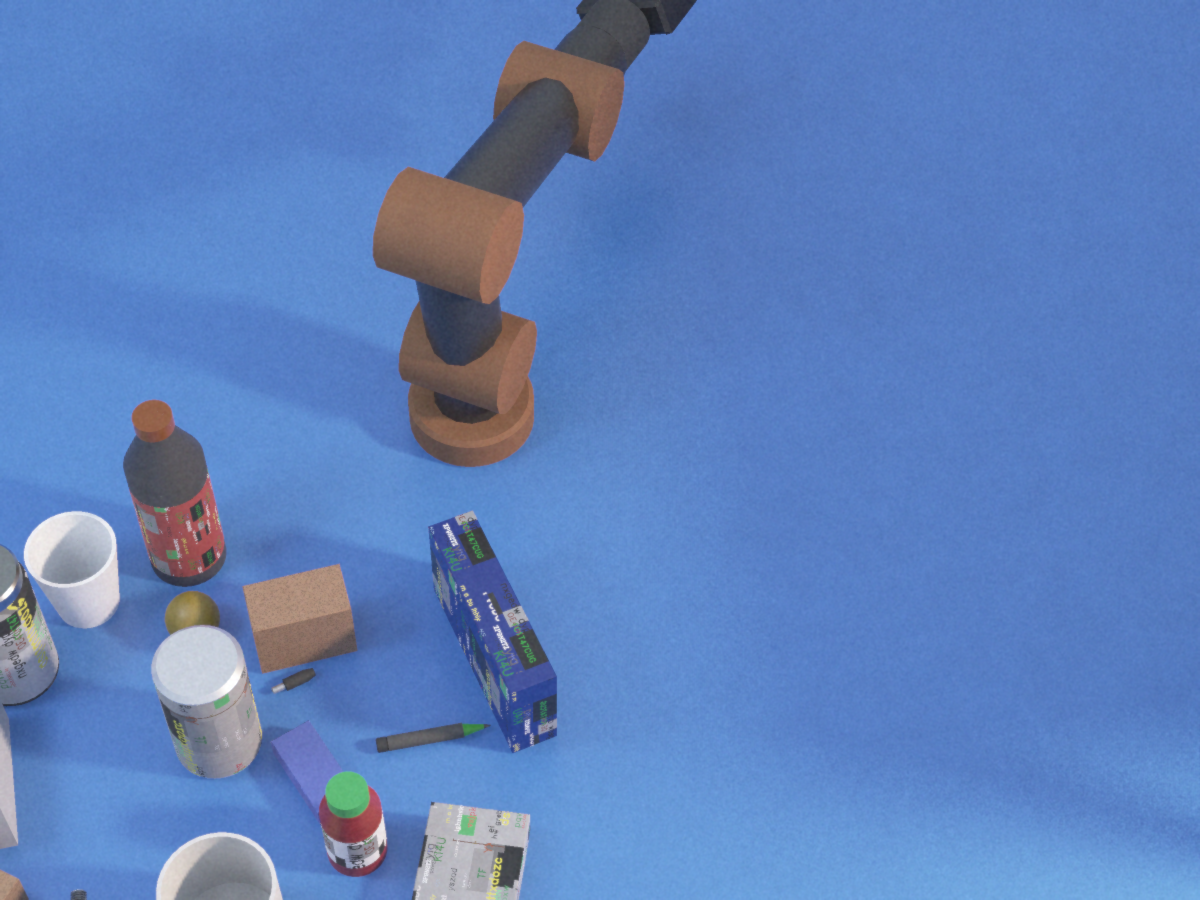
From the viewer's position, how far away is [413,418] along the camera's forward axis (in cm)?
173.3

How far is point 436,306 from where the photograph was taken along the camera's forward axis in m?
1.589

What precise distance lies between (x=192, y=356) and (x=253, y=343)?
5.4cm

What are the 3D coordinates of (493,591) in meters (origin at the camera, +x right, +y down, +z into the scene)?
(-0.080, 0.107, 1.561)

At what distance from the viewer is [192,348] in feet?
5.949

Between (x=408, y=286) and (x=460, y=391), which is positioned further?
(x=408, y=286)

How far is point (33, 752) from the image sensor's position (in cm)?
157.9

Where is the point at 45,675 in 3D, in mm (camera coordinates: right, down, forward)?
(-426, 173, 1592)

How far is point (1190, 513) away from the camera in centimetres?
172.7

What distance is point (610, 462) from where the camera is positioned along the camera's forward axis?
1.748 metres

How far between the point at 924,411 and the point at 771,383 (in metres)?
0.134

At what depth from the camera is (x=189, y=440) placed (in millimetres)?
1571

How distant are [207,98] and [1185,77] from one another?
0.953 meters

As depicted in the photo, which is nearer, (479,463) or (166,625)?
(166,625)

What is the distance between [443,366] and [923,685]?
17.98 inches

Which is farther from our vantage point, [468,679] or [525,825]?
[468,679]

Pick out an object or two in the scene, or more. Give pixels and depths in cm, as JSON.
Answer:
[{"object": "plug", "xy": [294, 680], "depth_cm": 160.9}, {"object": "marker", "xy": [426, 736], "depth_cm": 158.0}]

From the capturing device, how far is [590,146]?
1747 millimetres
